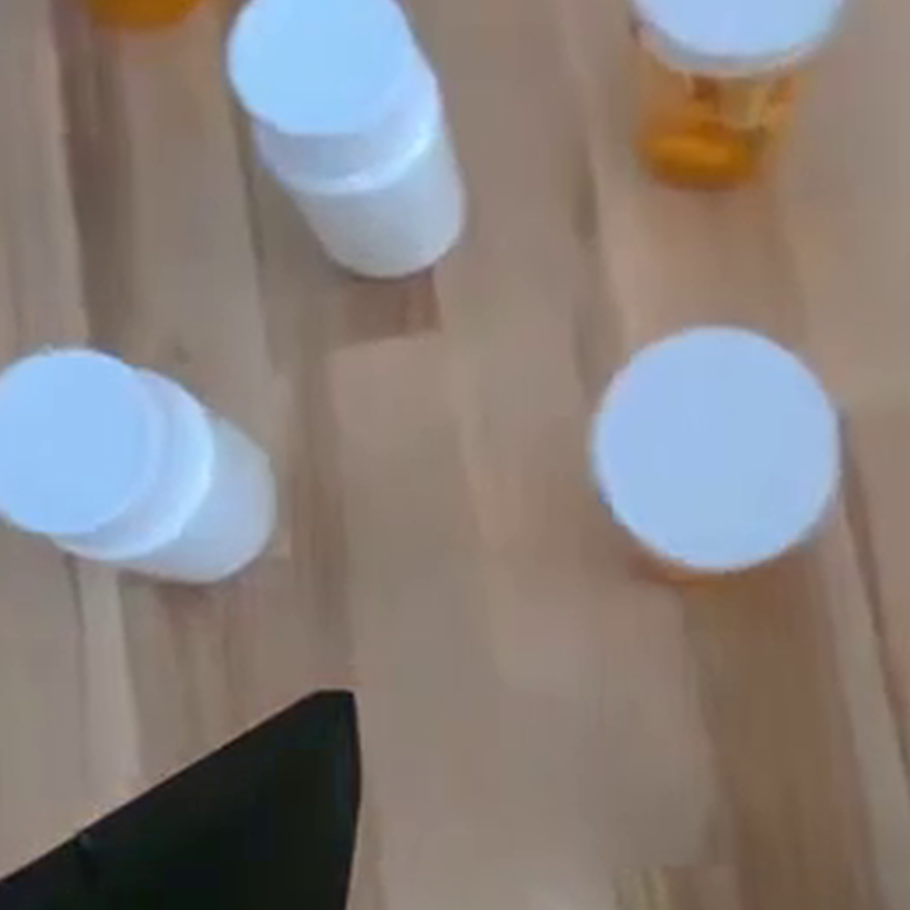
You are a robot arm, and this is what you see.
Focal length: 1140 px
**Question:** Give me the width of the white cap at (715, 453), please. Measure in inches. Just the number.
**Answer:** 1.8

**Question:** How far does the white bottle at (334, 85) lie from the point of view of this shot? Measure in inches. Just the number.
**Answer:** 8.5

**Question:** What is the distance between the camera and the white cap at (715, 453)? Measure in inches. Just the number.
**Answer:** 8.1

